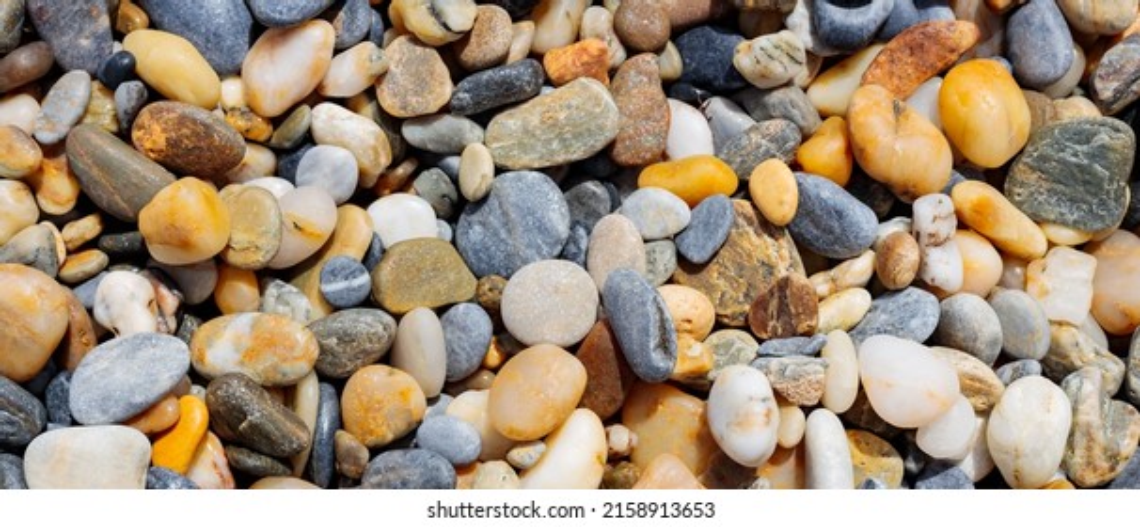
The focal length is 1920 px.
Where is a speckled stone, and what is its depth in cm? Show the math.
Location: (514, 224)
Opposite edges: (463, 258), (561, 192)
Span in the image = √((561 - 463)² + (258 - 192)²) = 118 px
Actual span ≈ 3.7 cm
Distance = focal length × actual span / span in the image = 1920 × 3.7 / 118 = 60.2 cm
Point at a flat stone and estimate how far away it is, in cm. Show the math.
Location: (554, 127)
Opposite edges: (488, 147), (616, 106)
Span in the image = √((616 - 488)² + (147 - 106)²) = 134 px
Actual span ≈ 4.3 cm
Distance = focal length × actual span / span in the image = 1920 × 4.3 / 134 = 61.6 cm
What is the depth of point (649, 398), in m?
0.591
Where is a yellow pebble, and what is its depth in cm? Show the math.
Location: (984, 111)
Opposite edges: (965, 63), (1003, 162)
Span in the image = √((1003 - 965)² + (162 - 63)²) = 106 px
Actual span ≈ 3.4 cm
Distance = focal length × actual span / span in the image = 1920 × 3.4 / 106 = 61.6 cm
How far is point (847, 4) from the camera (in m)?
0.624
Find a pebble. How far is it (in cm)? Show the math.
Location: (87, 458)
Opposite edges: (25, 462), (149, 456)
Span in the image = √((149 - 25)² + (462 - 456)²) = 124 px
Actual span ≈ 3.5 cm
Distance = focal length × actual span / span in the image = 1920 × 3.5 / 124 = 54.2 cm
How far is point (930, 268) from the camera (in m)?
0.605
